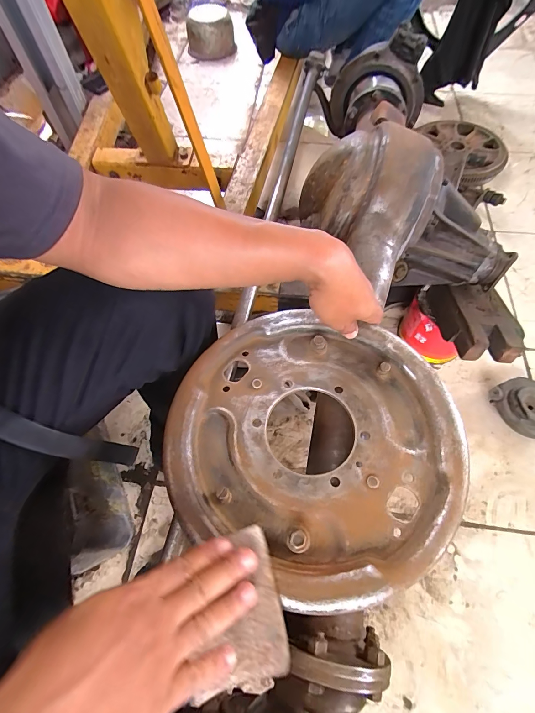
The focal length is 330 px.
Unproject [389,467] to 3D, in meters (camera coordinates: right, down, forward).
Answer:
(0.120, 0.109, 0.322)

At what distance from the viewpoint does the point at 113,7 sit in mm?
537

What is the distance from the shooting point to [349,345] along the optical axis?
0.396 meters

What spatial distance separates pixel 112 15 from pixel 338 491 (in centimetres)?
80.5

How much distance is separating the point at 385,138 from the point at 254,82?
1189 mm

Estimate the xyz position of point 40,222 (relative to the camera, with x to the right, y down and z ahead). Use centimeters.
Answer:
(-16.5, -9.7, 23.7)

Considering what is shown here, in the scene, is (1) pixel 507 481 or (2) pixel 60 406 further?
(1) pixel 507 481

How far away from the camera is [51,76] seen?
892 millimetres

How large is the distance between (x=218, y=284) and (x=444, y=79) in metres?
1.438

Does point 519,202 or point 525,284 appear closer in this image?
point 525,284

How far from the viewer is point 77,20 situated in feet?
1.803

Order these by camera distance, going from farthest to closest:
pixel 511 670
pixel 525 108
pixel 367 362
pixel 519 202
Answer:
pixel 525 108 → pixel 519 202 → pixel 511 670 → pixel 367 362

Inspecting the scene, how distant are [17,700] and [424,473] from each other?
12.73 inches

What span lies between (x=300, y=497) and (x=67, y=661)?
0.199 m

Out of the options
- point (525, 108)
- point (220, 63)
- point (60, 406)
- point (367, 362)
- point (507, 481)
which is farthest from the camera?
point (220, 63)

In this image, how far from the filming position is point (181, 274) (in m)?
0.278

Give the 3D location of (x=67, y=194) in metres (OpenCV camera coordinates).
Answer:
(-0.150, -0.122, 0.245)

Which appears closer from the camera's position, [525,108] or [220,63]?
[525,108]

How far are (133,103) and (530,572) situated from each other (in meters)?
1.181

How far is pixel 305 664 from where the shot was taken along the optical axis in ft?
0.865

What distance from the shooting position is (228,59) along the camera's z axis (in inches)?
53.12

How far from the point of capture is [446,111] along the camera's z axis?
123.6cm

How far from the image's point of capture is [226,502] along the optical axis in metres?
0.319
